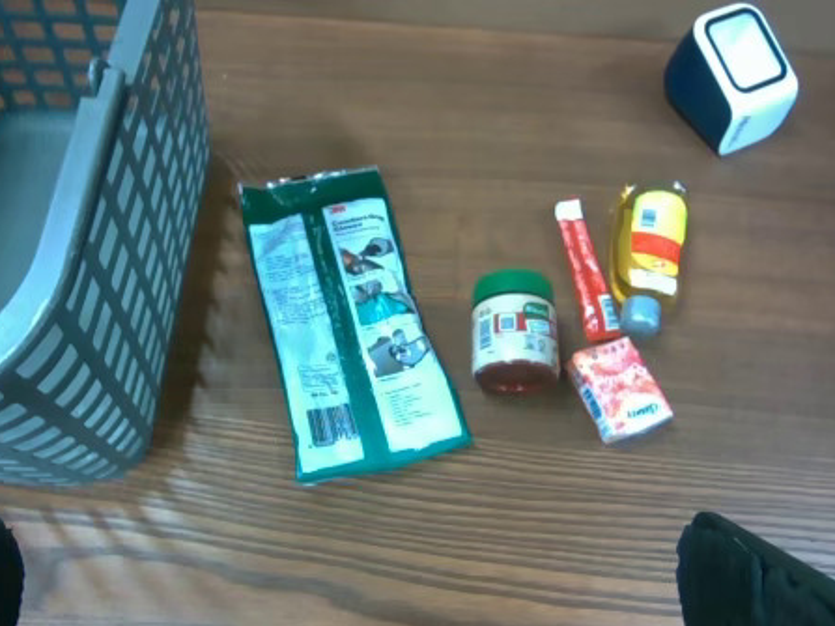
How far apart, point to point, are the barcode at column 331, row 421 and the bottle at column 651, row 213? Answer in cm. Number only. 33.9
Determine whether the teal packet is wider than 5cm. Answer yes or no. yes
